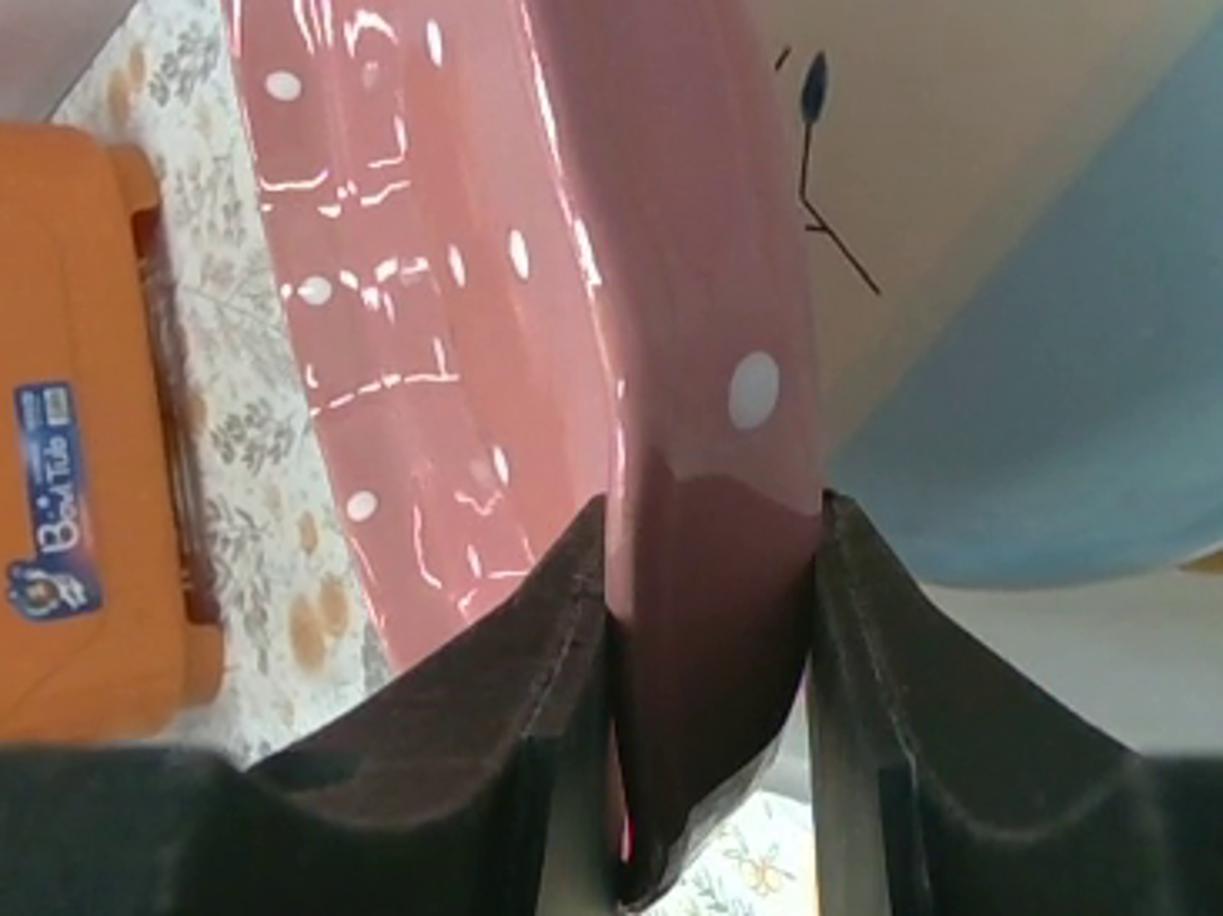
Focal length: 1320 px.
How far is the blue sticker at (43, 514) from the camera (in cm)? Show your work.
Actual size ~ 12.0 cm
Endpoints: (24, 386), (59, 621)
Size in pixels = sqrt((59 - 24)**2 + (621 - 386)**2) = 238 px
Depth = focal length * actual size / size in pixels = 1320 * 12.0 / 238 = 66.6 cm
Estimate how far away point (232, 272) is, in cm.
66.9
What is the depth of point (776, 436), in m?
0.12
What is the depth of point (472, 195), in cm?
22.5
